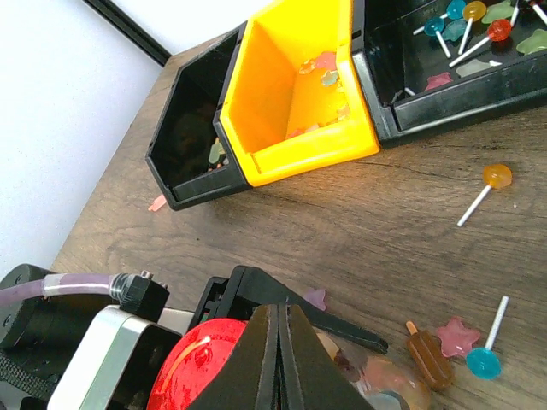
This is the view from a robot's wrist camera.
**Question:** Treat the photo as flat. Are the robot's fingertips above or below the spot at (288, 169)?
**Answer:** Below

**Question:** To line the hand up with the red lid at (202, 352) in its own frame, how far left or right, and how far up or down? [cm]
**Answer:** Left 2.5 centimetres; down 2.1 centimetres

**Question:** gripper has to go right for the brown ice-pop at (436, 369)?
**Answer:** Yes

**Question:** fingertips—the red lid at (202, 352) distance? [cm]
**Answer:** 3.3 centimetres

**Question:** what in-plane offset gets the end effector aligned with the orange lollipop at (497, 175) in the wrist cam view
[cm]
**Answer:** Right 12.7 centimetres; up 0.6 centimetres

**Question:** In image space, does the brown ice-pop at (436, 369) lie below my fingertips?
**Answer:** Yes

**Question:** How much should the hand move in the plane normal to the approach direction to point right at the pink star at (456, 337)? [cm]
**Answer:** Right 9.7 centimetres; down 6.8 centimetres

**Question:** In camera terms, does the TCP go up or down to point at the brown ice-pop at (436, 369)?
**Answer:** Down

